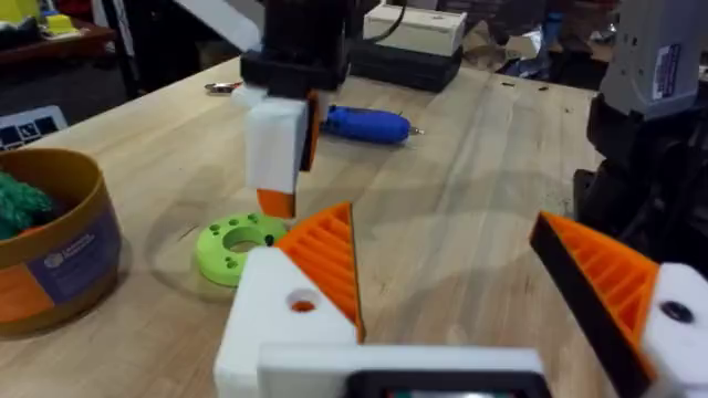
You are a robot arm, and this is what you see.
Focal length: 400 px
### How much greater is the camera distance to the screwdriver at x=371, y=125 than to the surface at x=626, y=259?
41.8 cm

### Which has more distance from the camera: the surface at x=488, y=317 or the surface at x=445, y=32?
The surface at x=445, y=32

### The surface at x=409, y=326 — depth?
34.4 cm

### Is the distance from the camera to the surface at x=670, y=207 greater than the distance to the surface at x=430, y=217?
No

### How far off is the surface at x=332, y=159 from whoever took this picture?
56.2 cm

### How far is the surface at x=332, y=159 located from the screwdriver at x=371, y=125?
7.8 cm

